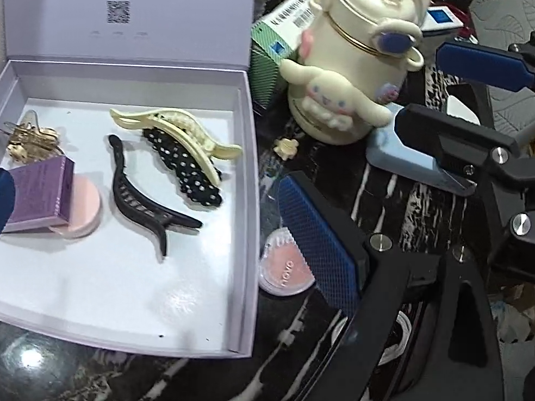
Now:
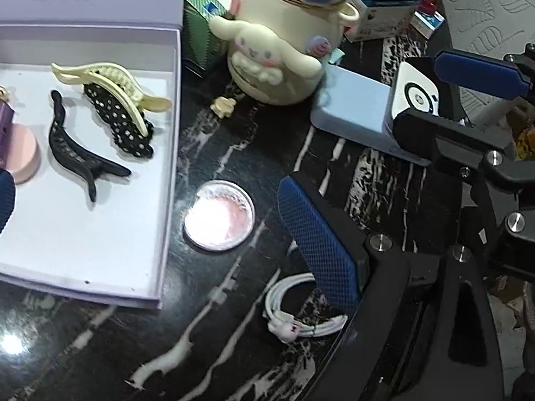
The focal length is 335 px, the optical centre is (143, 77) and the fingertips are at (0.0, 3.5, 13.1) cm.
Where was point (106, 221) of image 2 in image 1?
[177, 274]
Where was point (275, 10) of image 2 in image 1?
[350, 57]
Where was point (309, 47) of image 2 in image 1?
[380, 95]
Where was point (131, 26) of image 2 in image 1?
[194, 67]
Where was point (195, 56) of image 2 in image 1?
[258, 96]
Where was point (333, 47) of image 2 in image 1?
[397, 91]
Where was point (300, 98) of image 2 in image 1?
[359, 138]
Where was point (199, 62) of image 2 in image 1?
[262, 102]
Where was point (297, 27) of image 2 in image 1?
[369, 75]
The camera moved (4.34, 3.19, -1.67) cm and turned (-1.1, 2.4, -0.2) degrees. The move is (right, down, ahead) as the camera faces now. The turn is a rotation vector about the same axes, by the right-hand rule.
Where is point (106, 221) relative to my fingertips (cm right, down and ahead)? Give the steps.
In image 1: (177, 274)
Lens distortion: too large to triangulate
Depth by eye ≈ 23.6 cm
Right of the camera ≈ -2.8 cm
Down from the camera ≈ 10.9 cm
Offset = (right, down, depth) - fingertips = (-2.8, 10.9, 23.6) - (0.0, 3.5, 13.1) = (-2.8, 7.4, 10.5) cm
Between the fingers? no
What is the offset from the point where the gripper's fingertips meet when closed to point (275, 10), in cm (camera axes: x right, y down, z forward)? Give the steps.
In image 1: (350, 57)
Lens distortion: too large to triangulate
Depth by eye ≈ 23.1 cm
Right of the camera ≈ 9.8 cm
Down from the camera ≈ -5.0 cm
Offset = (right, down, depth) - fingertips = (9.8, -5.0, 23.1) - (0.0, 3.5, 13.1) = (9.8, -8.5, 10.0) cm
Between the fingers? no
